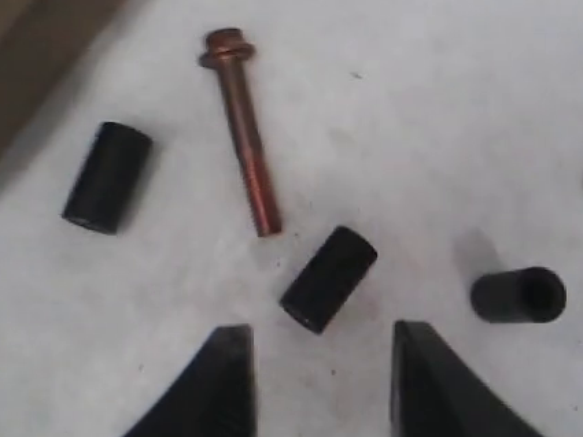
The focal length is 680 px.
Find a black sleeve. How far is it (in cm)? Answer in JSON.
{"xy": [328, 277], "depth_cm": 19.1}
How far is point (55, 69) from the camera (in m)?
0.203
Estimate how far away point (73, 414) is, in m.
0.190
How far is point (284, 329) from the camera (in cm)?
20.1
